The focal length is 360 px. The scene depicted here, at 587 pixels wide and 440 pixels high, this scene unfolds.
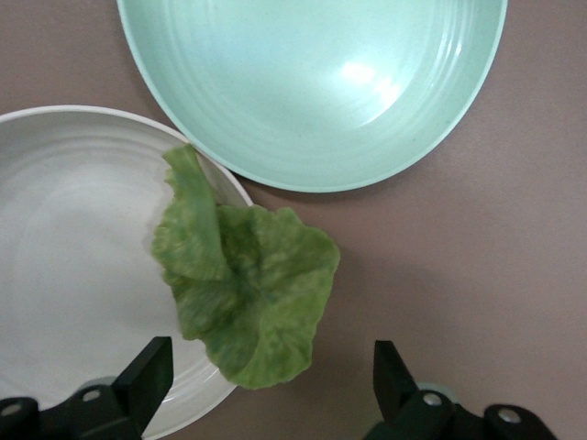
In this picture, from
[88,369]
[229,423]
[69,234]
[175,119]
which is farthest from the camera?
[229,423]

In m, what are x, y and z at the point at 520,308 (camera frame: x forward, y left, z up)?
(0.263, -0.167, -0.063)

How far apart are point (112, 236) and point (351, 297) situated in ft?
0.508

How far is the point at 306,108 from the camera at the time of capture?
0.663ft

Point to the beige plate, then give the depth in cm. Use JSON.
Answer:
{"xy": [74, 276], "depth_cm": 20.9}

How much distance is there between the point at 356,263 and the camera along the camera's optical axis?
23.5 cm

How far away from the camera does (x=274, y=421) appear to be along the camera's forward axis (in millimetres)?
257

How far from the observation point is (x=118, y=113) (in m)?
0.175

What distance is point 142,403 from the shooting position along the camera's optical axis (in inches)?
4.82

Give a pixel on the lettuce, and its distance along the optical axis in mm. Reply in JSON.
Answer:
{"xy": [249, 293], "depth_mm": 209}

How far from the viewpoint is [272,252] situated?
19.5 cm

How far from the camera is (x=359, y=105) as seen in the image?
205mm

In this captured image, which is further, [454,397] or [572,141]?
[454,397]

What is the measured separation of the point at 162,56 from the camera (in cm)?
17.4

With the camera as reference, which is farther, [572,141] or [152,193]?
[572,141]

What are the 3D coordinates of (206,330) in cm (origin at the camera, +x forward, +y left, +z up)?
(21.5, 5.4, -6.5)

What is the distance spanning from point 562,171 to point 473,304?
0.109 meters

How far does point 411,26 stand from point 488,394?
0.273m

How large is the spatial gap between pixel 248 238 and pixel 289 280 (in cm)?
3.3
